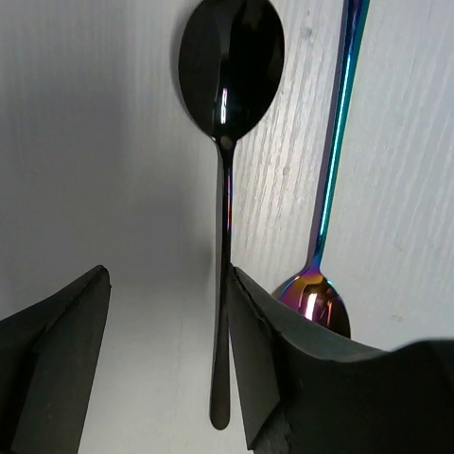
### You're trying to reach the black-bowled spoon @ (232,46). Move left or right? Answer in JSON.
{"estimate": "right"}

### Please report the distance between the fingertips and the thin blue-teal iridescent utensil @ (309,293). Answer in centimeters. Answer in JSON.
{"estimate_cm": 7.2}

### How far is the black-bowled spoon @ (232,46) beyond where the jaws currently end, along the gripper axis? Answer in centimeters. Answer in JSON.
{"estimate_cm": 5.1}

